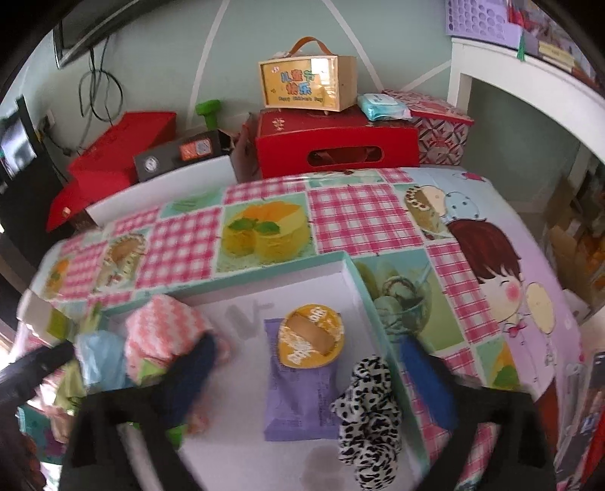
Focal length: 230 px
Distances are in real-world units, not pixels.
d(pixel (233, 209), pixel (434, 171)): 33.5 centimeters
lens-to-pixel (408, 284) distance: 21.5 centimeters
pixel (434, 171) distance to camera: 33.4 centimeters
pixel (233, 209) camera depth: 30.5 centimeters
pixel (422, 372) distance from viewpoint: 8.2 centimeters
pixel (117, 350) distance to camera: 15.9 centimeters
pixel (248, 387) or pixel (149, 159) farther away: pixel (149, 159)
